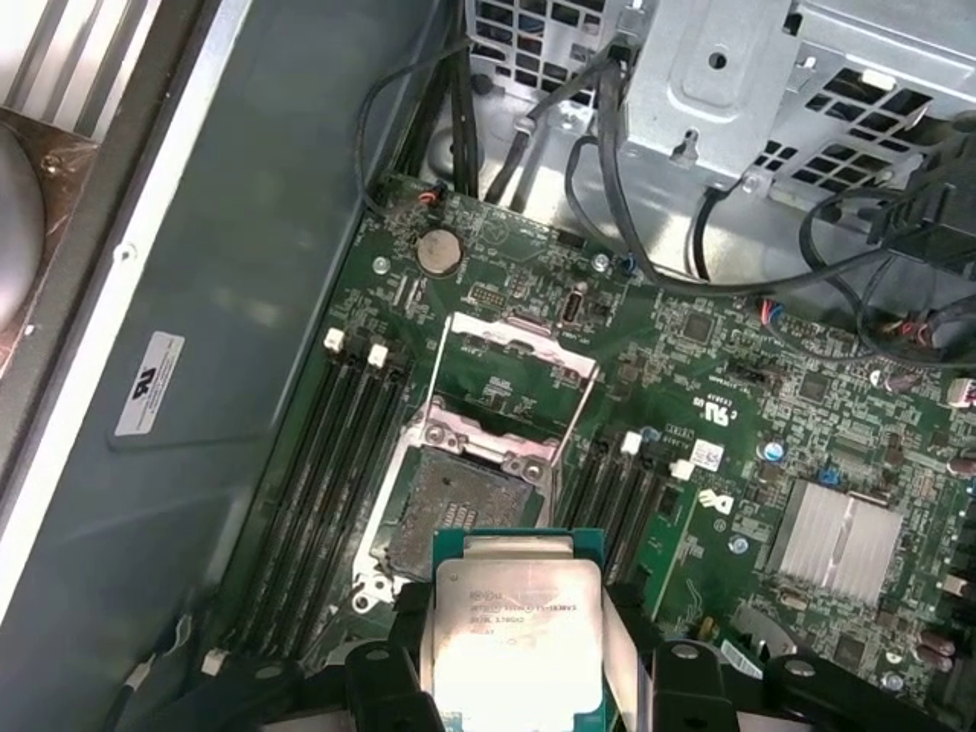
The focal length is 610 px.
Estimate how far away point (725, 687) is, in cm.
10.6
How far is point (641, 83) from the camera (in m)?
0.198
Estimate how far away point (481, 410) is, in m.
0.275
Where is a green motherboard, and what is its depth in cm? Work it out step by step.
Pixel: (706, 427)
Endpoints: (292, 403), (942, 628)
Apparent span = √((942 - 292)² + (628 - 403)²) = 688 px
Physical span ≈ 30.6 cm
Depth = focal length × physical span / apparent span = 610 × 30.6 / 688 = 27.1 cm
